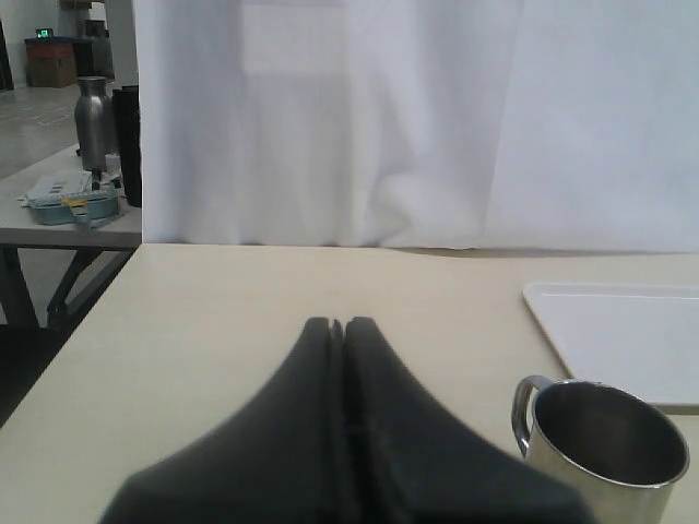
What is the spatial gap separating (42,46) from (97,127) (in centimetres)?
427.5

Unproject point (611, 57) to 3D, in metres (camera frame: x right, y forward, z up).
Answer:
(0.299, 0.617, 0.205)

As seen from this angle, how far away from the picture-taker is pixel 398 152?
655 mm

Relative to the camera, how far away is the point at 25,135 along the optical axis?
371.7cm

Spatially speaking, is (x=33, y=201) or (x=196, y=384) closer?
(x=196, y=384)

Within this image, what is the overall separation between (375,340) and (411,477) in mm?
47

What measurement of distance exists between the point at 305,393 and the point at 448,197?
2.004 ft

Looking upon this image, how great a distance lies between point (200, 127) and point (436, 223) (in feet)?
1.029

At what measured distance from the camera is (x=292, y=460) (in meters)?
0.062

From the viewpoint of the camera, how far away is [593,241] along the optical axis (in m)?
0.708

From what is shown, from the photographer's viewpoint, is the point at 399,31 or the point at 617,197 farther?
the point at 617,197

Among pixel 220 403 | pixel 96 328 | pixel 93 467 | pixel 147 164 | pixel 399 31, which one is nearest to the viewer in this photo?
pixel 93 467

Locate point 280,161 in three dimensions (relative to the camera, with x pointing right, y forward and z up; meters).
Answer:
(-0.083, 0.658, 0.094)

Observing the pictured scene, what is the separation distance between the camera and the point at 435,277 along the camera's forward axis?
0.636 metres

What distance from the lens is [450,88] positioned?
0.623 m

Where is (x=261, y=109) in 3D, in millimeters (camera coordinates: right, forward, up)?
(-101, 631, 150)

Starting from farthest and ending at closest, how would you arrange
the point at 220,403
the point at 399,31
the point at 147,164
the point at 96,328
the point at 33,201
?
the point at 33,201
the point at 147,164
the point at 399,31
the point at 96,328
the point at 220,403

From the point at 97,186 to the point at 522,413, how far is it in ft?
2.721

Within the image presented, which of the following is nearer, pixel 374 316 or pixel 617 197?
pixel 374 316

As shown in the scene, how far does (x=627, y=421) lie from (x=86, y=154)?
99.2 cm

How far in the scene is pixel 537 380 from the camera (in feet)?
1.176

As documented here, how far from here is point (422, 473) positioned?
2.37 inches

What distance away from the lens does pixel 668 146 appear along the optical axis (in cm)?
66.2
